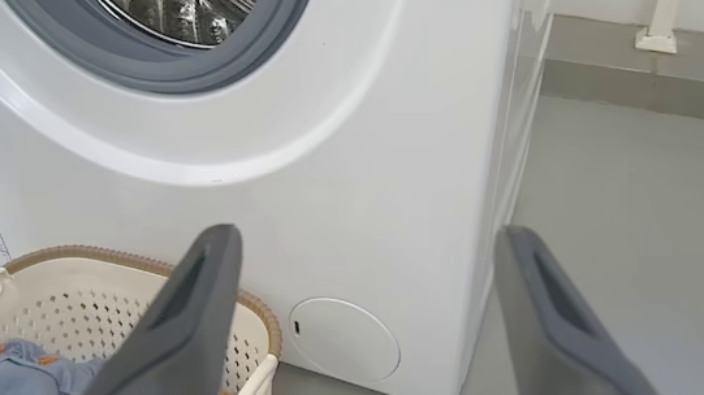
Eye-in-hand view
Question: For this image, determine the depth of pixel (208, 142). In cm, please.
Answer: 52.6cm or so.

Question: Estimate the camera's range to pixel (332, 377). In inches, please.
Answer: About 25.4in from the camera.

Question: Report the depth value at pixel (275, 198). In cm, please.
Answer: I'd say 51.1cm.

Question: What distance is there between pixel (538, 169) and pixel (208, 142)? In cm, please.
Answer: It comes to 58.8cm.

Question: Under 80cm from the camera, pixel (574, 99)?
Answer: no

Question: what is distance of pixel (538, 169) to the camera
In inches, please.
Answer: Its depth is about 38.0in.

